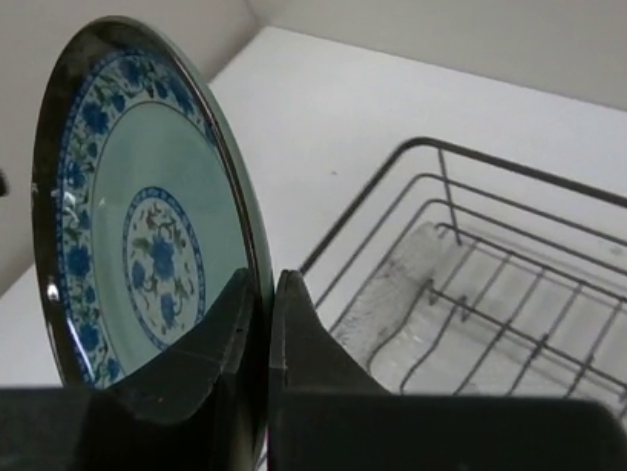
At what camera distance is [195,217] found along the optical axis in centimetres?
16.9

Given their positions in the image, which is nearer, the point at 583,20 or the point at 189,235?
the point at 189,235

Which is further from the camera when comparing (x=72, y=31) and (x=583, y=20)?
(x=72, y=31)

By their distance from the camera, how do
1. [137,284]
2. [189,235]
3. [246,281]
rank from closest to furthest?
[246,281] < [189,235] < [137,284]

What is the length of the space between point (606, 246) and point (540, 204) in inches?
2.69

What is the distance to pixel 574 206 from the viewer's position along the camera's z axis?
53.4 cm

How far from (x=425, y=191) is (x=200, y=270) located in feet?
1.501

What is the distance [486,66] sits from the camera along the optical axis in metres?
0.646

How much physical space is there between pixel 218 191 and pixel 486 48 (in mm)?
543

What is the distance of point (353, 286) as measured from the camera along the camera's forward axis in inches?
22.37

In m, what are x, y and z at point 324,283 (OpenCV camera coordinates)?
(0.010, 0.045, 0.582)

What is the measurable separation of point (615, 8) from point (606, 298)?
0.774 feet

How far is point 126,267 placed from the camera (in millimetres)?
208

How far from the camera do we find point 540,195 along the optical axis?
0.553 metres

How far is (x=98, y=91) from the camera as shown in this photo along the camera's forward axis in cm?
19.6

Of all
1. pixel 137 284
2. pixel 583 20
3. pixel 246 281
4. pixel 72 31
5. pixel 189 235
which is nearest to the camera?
pixel 246 281

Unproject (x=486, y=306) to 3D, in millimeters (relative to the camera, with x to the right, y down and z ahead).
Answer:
(144, 58, 511)

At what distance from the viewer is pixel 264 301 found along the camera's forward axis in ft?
0.401

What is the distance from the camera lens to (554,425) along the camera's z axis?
33 millimetres

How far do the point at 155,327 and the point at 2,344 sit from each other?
1.943 feet

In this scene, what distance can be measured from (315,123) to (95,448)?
69.7 centimetres

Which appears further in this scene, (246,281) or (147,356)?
(147,356)

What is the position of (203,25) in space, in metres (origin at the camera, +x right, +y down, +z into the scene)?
(-0.155, -0.295, 0.827)
